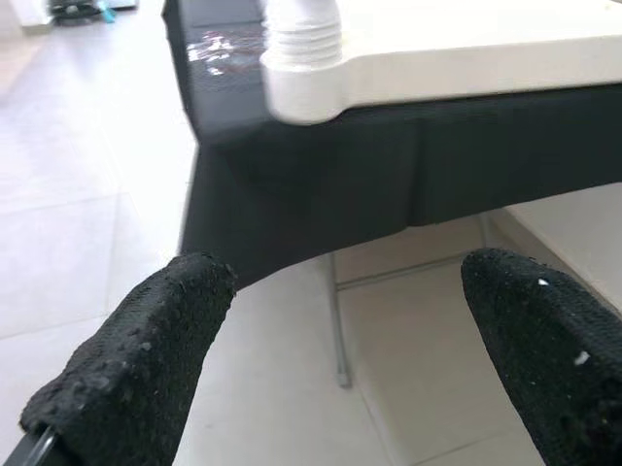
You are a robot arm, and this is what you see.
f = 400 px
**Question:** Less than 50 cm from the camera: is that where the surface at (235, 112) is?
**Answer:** yep

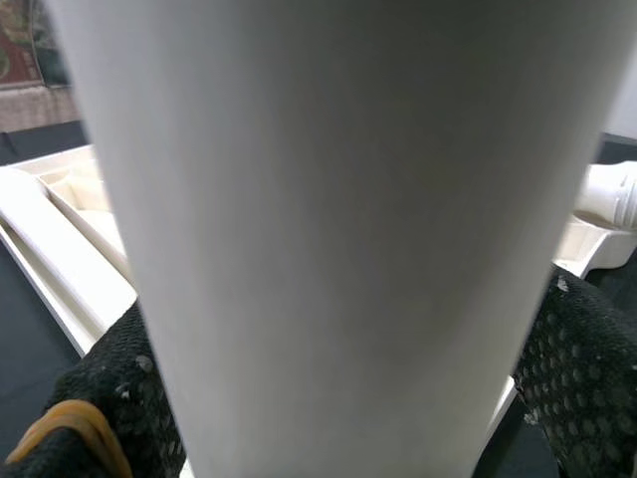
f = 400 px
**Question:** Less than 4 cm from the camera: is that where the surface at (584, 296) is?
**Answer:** nope

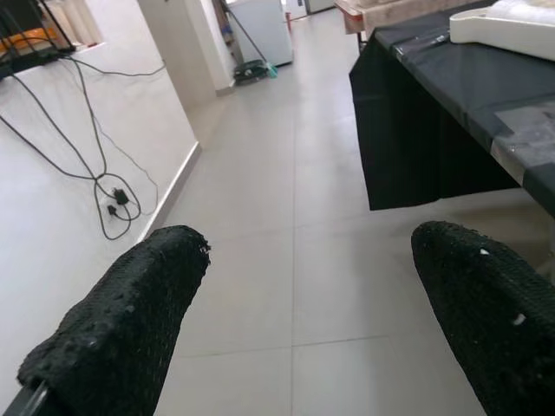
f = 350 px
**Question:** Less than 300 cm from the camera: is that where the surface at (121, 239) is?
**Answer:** yep

